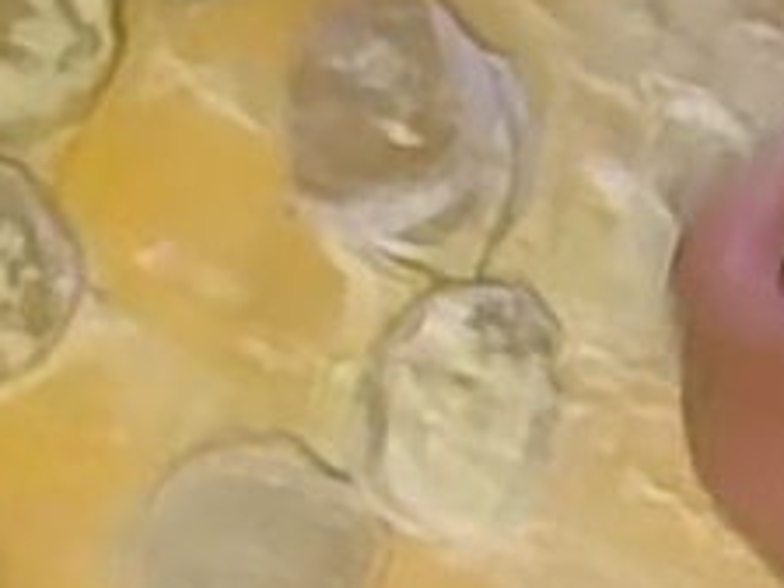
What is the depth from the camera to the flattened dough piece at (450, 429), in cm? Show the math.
Edge pixels: (462, 282), (462, 547)
True span parallel to the image plane ≈ 5.2 cm
Span in the image = 547 − 282 = 265 px
Focal length ≈ 2260 px
Distance from the camera = focal length × true span ÷ span in the image = 2260 × 5.2 ÷ 265 = 44.3 cm
